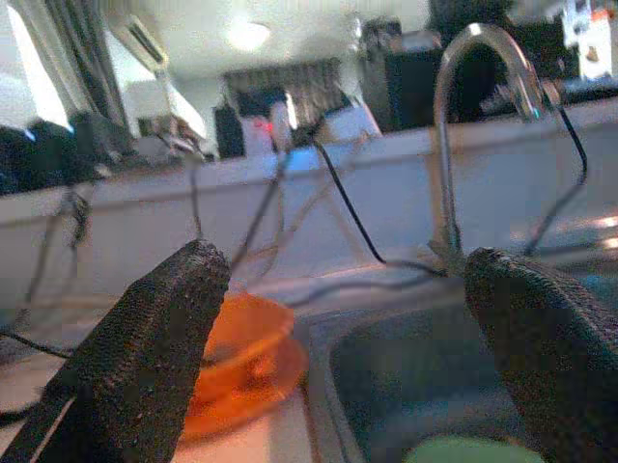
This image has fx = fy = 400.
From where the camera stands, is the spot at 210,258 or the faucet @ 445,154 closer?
the spot at 210,258
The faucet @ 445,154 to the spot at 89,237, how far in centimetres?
51.7 centimeters
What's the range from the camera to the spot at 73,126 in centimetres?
57.0 centimeters
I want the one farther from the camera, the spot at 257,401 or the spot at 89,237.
the spot at 89,237
